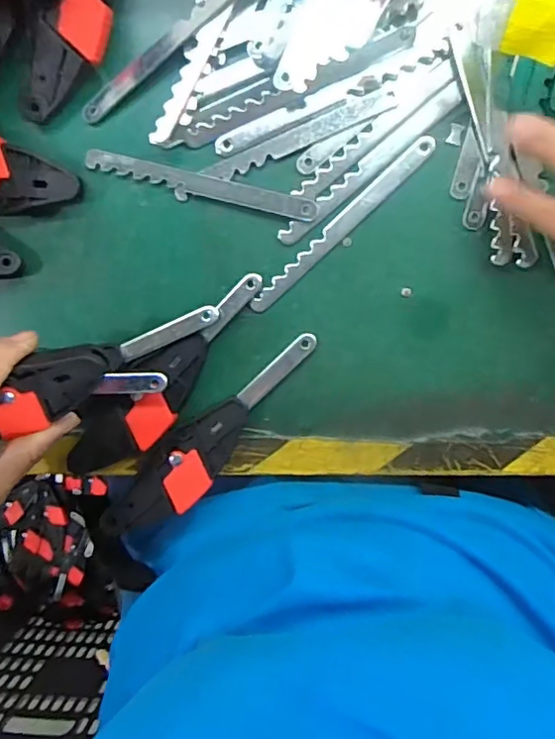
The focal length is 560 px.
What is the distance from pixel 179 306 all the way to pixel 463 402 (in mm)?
195

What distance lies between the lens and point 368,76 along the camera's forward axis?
1.100ft

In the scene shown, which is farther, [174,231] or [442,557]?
[174,231]

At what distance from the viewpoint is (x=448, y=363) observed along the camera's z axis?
358 mm

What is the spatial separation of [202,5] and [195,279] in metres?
0.159

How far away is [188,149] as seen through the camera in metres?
0.349

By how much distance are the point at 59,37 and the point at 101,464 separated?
264 mm

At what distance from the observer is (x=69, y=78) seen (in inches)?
13.42

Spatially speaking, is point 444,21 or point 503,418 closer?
point 444,21

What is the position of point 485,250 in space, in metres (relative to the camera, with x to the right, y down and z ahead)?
(0.127, -0.073, 0.343)

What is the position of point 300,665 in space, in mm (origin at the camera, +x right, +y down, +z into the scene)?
(10, 132, 249)

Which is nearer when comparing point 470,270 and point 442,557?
point 442,557

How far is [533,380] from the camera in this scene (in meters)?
0.361

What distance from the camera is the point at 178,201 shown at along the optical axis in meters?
0.354

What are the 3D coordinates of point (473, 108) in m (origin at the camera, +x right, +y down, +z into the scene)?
(0.116, -0.154, 0.331)

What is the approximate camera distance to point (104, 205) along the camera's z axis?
1.172ft

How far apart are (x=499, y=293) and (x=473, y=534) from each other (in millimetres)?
148

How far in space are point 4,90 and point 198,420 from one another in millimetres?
237

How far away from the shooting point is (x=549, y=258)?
34.4cm

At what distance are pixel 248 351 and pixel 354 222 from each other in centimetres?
10.5

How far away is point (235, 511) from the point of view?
383 mm
